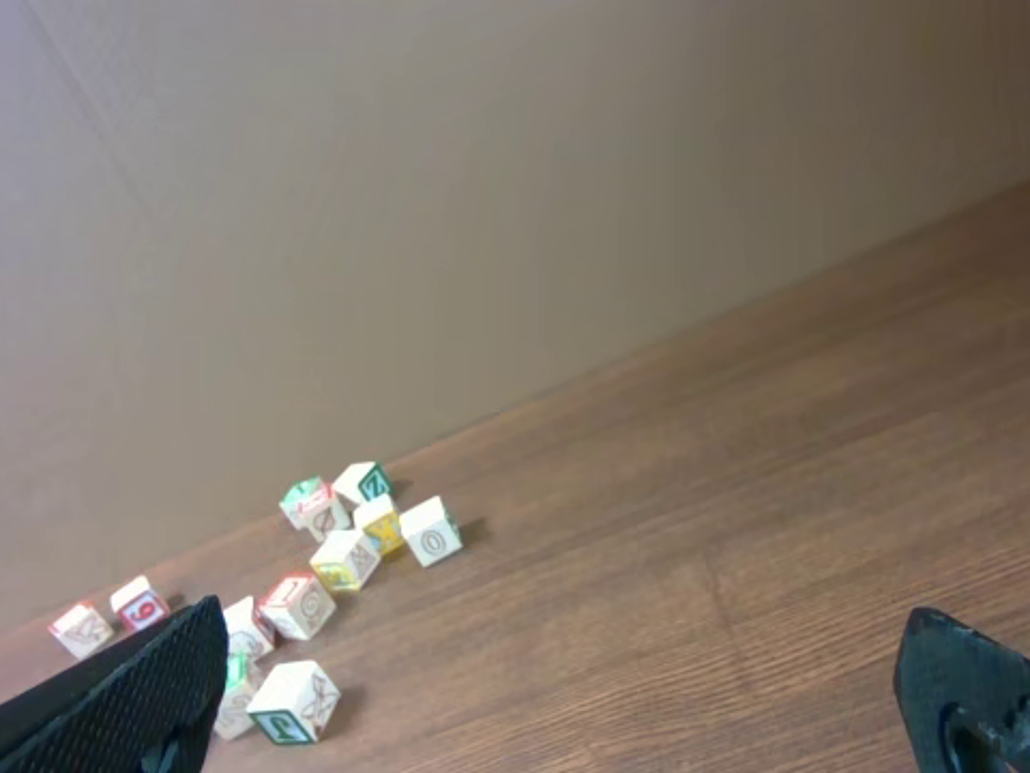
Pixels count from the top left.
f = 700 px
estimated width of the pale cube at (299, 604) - 4 cm
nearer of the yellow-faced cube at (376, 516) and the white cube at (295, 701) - the white cube
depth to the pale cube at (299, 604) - 45 cm
